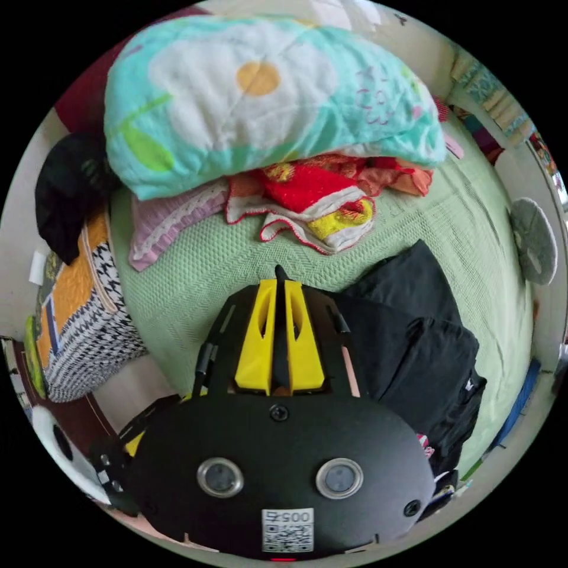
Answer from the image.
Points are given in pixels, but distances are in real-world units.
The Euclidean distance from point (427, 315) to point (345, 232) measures 16 centimeters.
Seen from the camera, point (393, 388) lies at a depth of 15 centimeters.
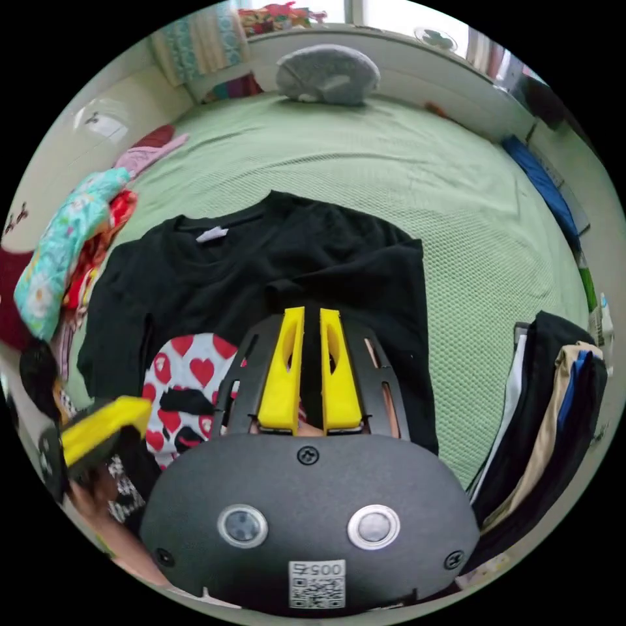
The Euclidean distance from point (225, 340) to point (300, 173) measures 27 centimeters.
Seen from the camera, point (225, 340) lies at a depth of 18 centimeters.
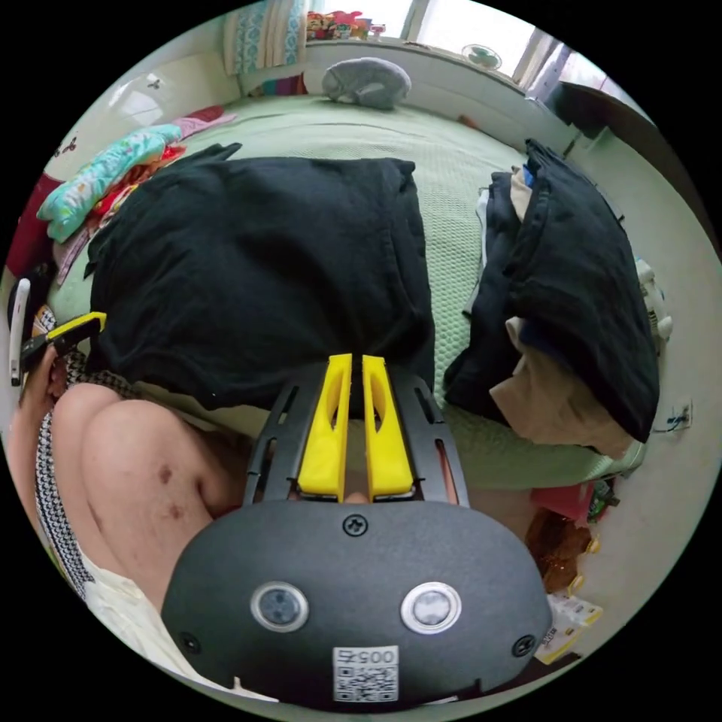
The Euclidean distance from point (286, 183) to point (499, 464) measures 40 centimeters.
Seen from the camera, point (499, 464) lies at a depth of 17 centimeters.
